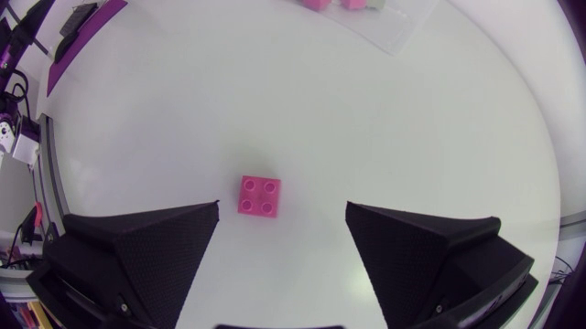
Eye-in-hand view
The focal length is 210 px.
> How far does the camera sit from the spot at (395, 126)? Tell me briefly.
It's roughly 197 mm from the lens.
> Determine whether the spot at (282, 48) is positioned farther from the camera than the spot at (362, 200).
Yep.
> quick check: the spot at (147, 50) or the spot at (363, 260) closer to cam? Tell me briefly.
The spot at (363, 260) is the nearer one.
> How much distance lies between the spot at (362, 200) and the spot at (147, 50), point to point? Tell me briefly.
It's about 357 mm.
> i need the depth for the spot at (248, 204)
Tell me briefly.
About 161 mm from the camera.
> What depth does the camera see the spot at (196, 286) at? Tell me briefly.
I'd estimate 156 mm.
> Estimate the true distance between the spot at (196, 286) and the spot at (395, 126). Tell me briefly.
Best guess: 257 mm.
